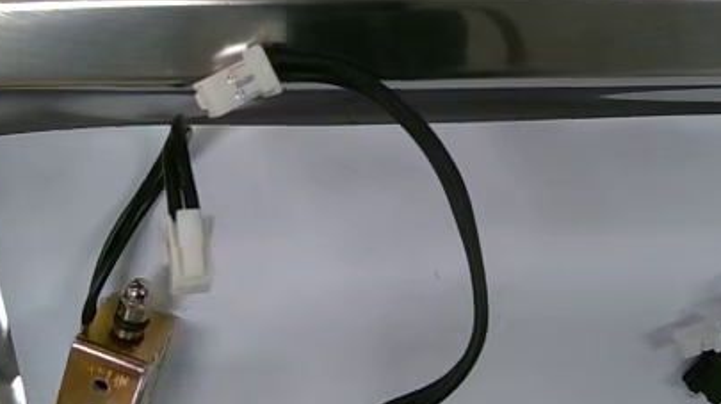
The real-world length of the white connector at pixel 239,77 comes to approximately 0.01 meters.
